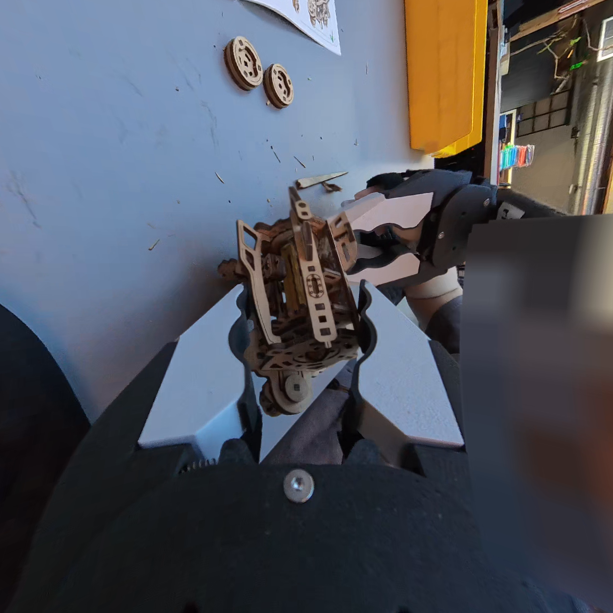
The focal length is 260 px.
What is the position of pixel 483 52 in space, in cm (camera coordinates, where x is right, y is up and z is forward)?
(36.1, 51.8, 52.4)

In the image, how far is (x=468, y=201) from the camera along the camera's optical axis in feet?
0.668

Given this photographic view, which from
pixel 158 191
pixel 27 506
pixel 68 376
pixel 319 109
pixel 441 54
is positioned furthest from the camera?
pixel 441 54

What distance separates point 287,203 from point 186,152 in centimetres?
9.2

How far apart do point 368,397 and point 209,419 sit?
42 mm

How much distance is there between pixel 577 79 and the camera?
188.35 inches

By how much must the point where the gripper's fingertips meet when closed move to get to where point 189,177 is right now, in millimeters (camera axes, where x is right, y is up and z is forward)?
(-70, 63, 2)

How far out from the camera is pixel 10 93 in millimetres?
97

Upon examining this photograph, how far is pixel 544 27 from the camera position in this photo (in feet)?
15.880

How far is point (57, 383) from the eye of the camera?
0.102 meters

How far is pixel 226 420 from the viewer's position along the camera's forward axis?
68 mm

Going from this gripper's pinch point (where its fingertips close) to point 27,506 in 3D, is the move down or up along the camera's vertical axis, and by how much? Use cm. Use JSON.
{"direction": "down", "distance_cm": 8.7}

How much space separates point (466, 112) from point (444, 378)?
53.7cm

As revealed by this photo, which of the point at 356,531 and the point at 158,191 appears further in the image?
the point at 158,191

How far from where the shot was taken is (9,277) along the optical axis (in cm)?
10.0

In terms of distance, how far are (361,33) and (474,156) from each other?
156.3cm

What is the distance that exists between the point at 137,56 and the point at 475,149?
1849 mm

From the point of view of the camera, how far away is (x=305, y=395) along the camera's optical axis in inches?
6.02

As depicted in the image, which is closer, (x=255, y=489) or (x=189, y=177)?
(x=255, y=489)

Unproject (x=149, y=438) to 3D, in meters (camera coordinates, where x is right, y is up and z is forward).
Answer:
(-0.038, -0.032, 0.062)

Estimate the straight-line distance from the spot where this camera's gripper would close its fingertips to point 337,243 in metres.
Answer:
0.030

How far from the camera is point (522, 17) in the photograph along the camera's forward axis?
450.3cm

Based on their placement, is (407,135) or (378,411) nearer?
(378,411)

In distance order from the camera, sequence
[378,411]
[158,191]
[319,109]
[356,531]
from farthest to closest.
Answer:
[319,109], [158,191], [378,411], [356,531]

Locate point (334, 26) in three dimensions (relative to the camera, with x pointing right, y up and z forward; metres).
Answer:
(0.029, 0.290, 0.267)

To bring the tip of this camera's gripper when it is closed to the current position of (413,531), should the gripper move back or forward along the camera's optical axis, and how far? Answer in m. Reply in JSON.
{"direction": "back", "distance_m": 0.109}

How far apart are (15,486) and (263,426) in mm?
150
